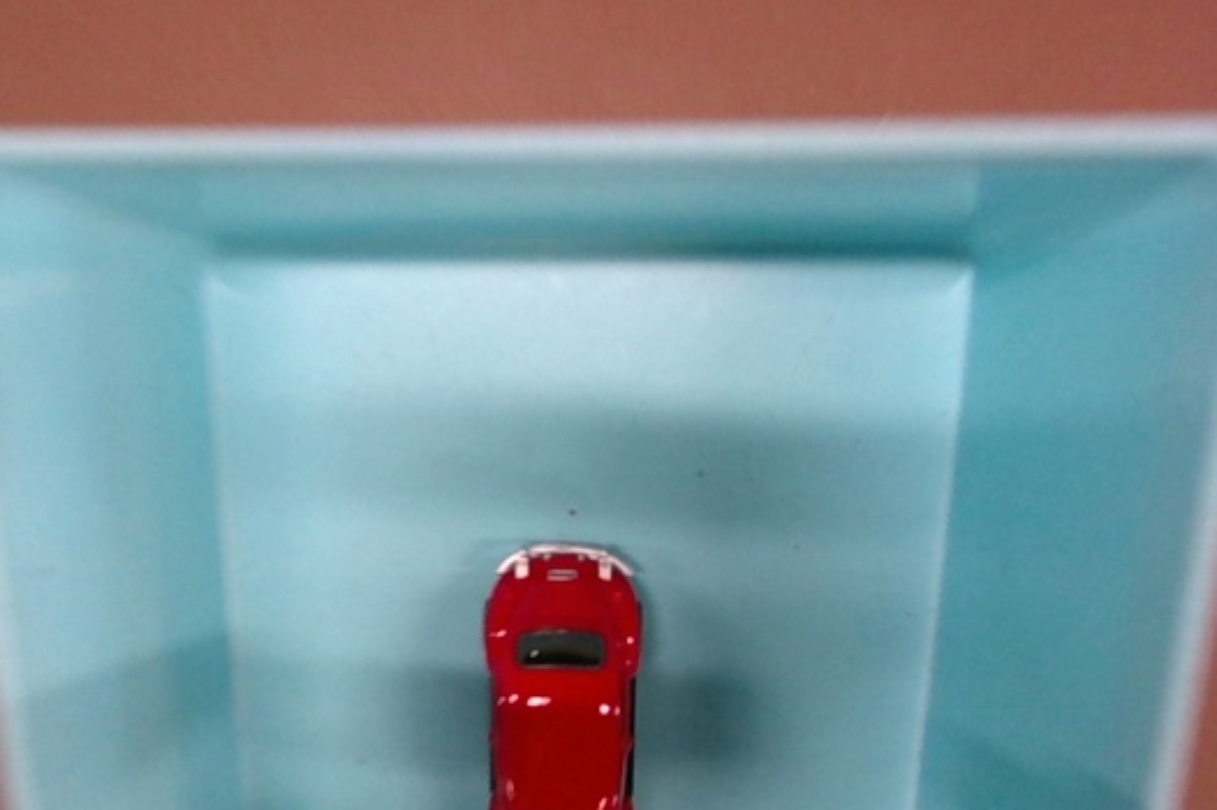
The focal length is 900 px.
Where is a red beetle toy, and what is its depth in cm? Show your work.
Location: (563, 725)
Edges: (491, 723), (635, 723)
Span in the image = 635 − 491 = 144 px
Real span ≈ 4.0 cm
Distance = focal length × real span ÷ span in the image = 900 × 4.0 ÷ 144 = 25.0 cm
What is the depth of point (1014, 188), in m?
0.179
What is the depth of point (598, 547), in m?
0.272
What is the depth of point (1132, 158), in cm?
15.6
